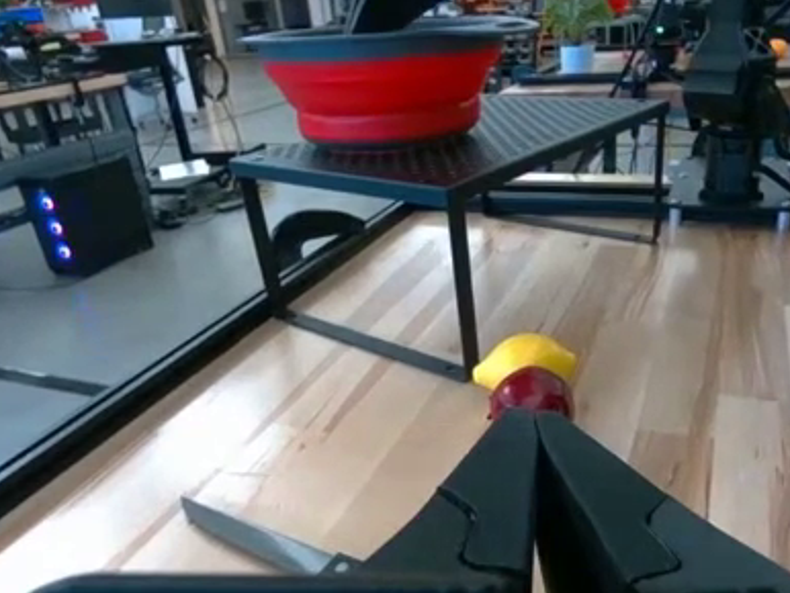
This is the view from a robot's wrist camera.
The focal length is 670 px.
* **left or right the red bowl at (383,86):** left
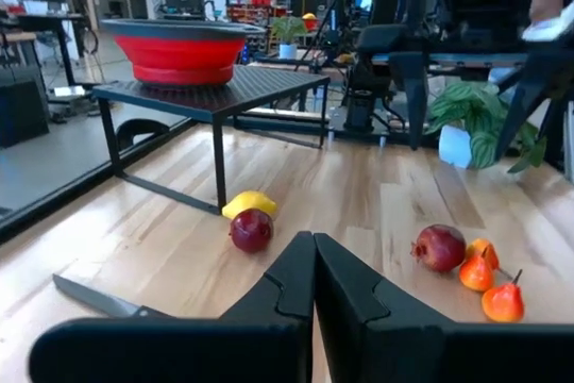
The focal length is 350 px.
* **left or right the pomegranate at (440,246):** right
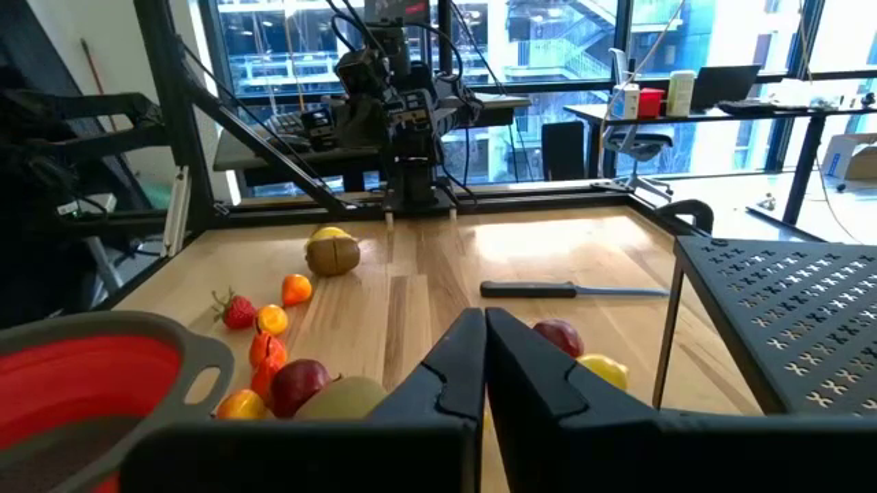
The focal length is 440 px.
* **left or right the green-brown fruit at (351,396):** left
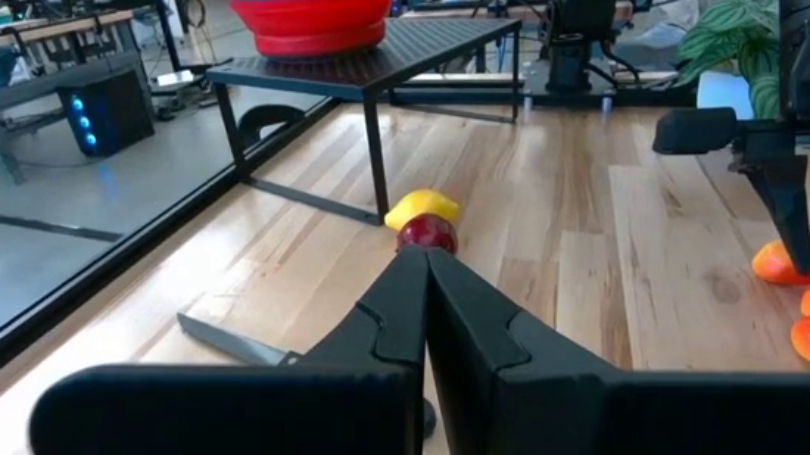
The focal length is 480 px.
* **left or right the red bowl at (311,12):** left
